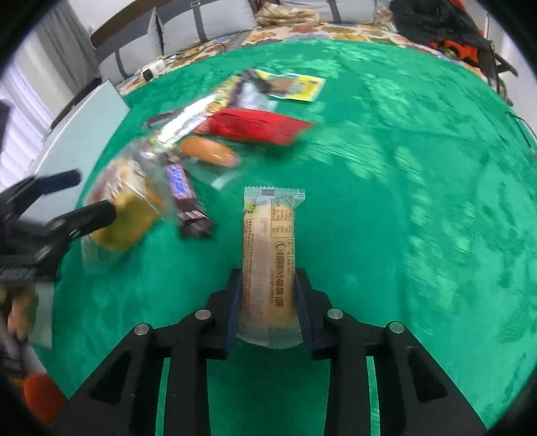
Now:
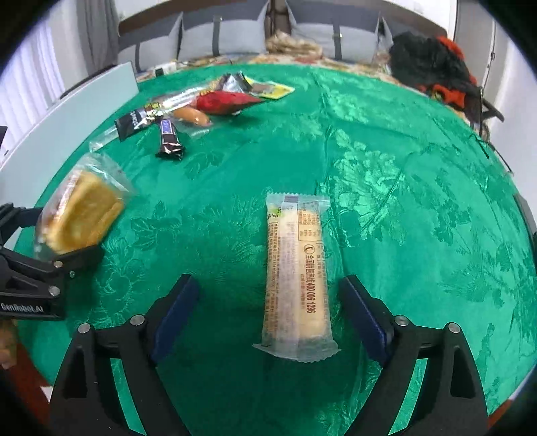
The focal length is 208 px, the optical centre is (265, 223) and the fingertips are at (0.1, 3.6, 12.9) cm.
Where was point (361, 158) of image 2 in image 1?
[435, 195]
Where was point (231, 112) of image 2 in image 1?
[264, 143]
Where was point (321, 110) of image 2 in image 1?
[370, 113]
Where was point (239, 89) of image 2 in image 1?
[262, 98]
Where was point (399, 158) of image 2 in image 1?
[468, 182]
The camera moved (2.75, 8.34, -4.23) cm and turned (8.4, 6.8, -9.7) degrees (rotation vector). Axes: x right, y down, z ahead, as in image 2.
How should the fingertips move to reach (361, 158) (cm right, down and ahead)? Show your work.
In image 1: (435, 195)
Lens distortion: too large to triangulate
Estimated depth ~ 18.2 cm
Right of the camera ~ 9.4 cm
Down from the camera ~ -6.4 cm
Offset = (right, down, depth) - fingertips = (9.4, -6.4, 18.2) - (0.1, 3.6, 12.9) = (9.3, -10.0, 5.3) cm
Between the fingers? no
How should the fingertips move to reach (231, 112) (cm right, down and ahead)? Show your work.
In image 1: (264, 143)
Lens distortion: too large to triangulate
Estimated depth ~ 21.6 cm
Right of the camera ~ -4.0 cm
Down from the camera ~ -12.9 cm
Offset = (right, down, depth) - fingertips = (-4.0, -12.9, 21.6) - (0.1, 3.6, 12.9) = (-4.1, -16.5, 8.7) cm
Between the fingers? no
